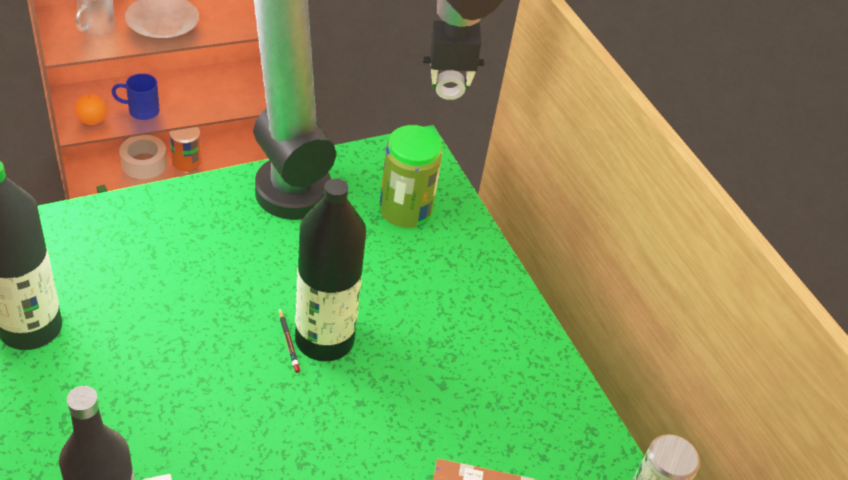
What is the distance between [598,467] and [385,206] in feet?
1.76

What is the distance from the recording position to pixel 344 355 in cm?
153.1

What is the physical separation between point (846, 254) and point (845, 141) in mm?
479

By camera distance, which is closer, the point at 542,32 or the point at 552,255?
the point at 542,32

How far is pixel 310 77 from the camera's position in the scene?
1.54 metres

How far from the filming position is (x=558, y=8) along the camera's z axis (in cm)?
167.9

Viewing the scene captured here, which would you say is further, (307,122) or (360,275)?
(307,122)

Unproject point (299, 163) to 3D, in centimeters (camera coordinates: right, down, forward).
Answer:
(-19.2, -11.8, 162.1)

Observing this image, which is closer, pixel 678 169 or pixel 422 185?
pixel 678 169

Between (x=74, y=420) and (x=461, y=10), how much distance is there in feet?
2.69

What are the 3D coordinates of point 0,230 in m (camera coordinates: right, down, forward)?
(-0.525, -0.012, 1.305)

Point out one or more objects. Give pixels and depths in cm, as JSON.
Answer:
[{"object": "pencil", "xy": [289, 343], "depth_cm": 152.7}]

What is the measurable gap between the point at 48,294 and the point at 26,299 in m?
0.04

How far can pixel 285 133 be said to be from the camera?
1595 millimetres

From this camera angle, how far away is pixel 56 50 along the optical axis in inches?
88.86

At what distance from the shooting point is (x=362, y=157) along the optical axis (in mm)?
1824

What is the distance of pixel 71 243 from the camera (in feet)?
5.31

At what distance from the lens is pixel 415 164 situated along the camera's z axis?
1615 mm
